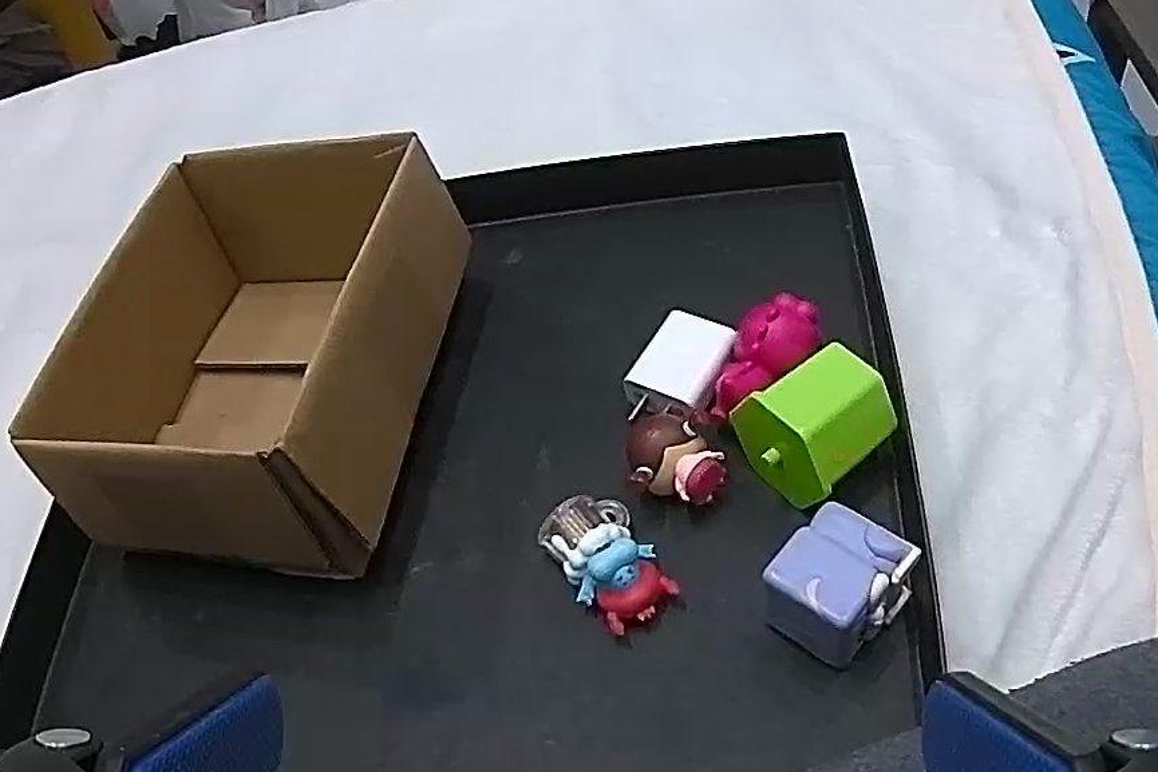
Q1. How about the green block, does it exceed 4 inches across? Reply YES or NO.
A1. NO

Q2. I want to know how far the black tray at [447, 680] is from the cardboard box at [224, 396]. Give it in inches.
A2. 8.4 inches

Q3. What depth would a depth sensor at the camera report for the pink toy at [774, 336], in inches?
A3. 16.5 inches

